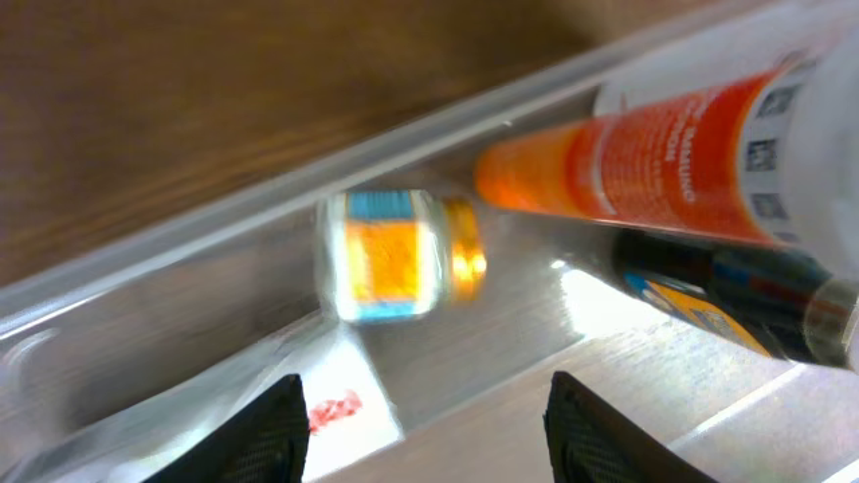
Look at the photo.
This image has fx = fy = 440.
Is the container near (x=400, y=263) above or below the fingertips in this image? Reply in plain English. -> The container near (x=400, y=263) appears above the fingertips in the image.
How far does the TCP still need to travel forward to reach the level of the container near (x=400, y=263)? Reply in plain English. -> Along the tool axis, the container near (x=400, y=263) sits beyond the tool tip by 4.8 centimetres.
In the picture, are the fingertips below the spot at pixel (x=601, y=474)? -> No.
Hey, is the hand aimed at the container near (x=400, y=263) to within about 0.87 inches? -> Yes
